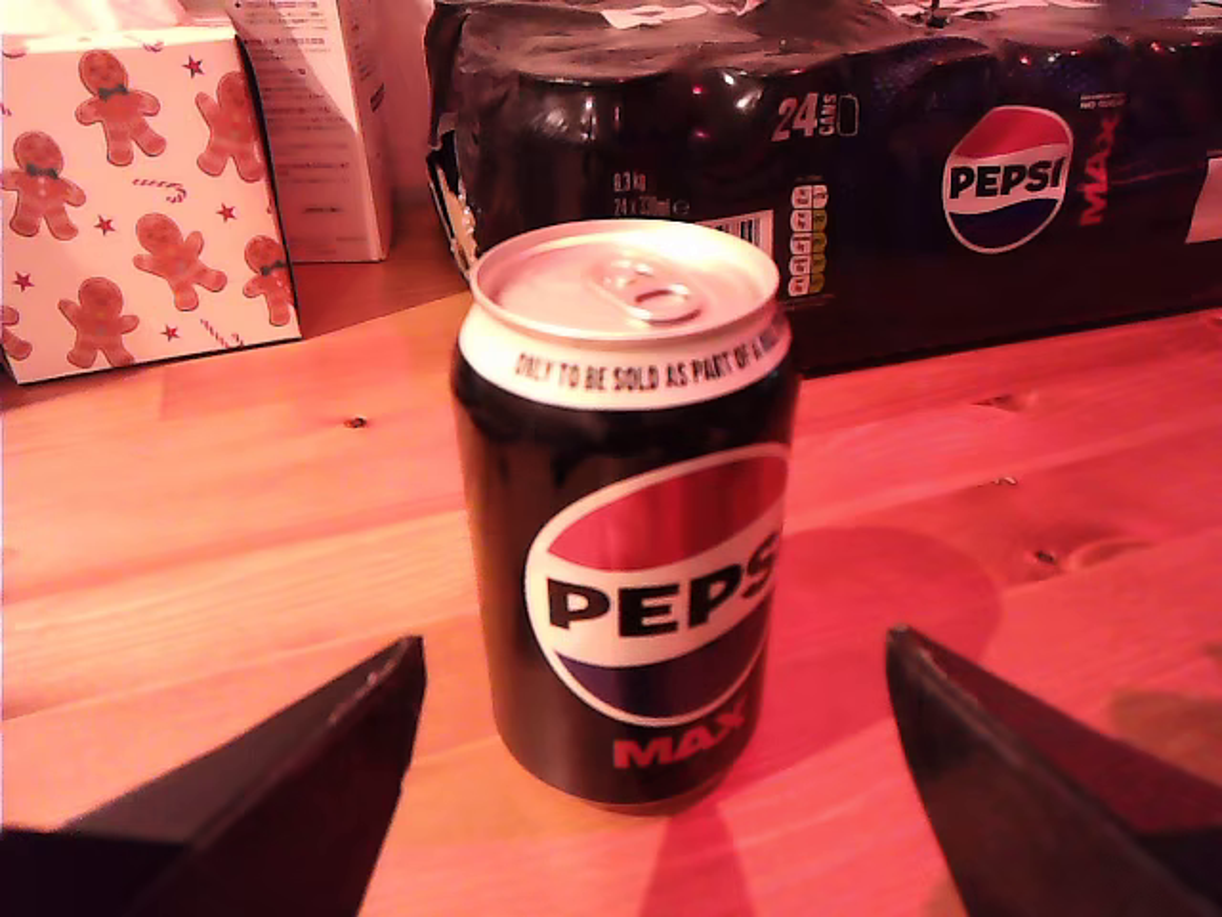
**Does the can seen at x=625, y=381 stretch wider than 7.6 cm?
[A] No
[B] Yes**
[A]

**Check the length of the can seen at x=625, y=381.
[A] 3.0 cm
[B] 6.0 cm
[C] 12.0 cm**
[C]

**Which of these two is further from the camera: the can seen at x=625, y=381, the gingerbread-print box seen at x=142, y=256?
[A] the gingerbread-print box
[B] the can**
[A]

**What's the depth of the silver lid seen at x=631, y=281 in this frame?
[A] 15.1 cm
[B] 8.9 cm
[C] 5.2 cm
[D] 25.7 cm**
[A]

